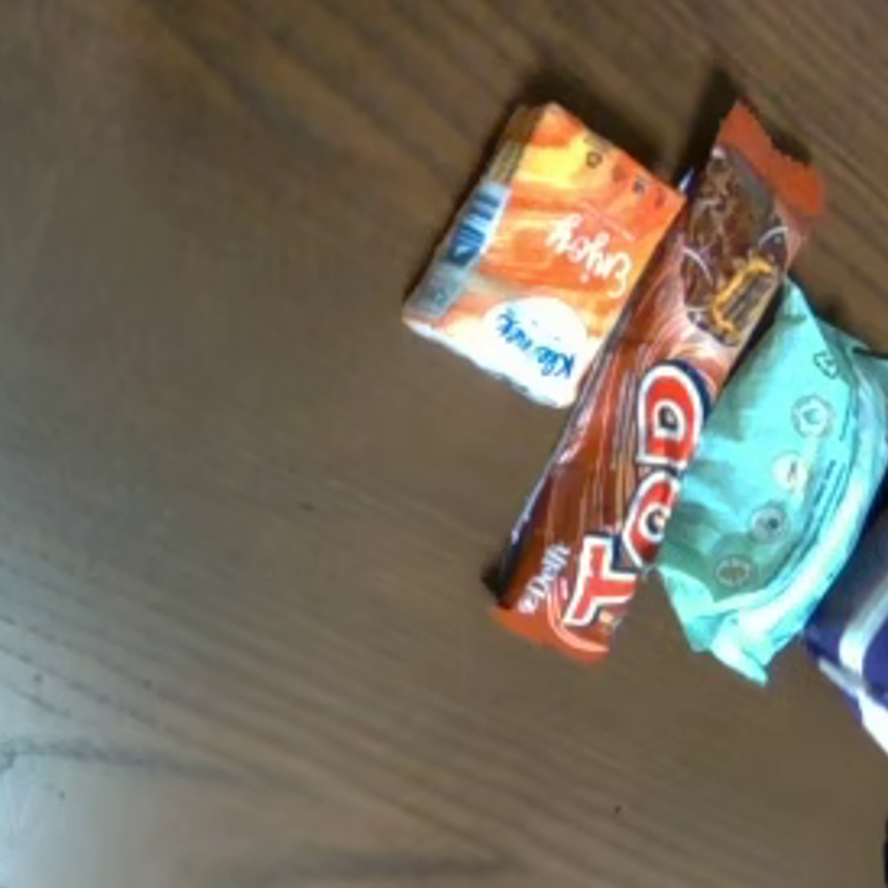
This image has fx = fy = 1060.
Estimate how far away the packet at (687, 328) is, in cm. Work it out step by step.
Real size ≈ 16.9 cm
Endpoints: (538, 640), (773, 149)
Size in pixels = √((773 - 538)² + (640 - 149)²) = 544 px
Distance from the camera = focal length · real size / size in pixels = 1060 · 16.9 / 544 = 32.9 cm
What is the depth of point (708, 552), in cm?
33.6
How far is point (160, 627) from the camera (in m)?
0.319
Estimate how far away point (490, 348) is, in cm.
29.8
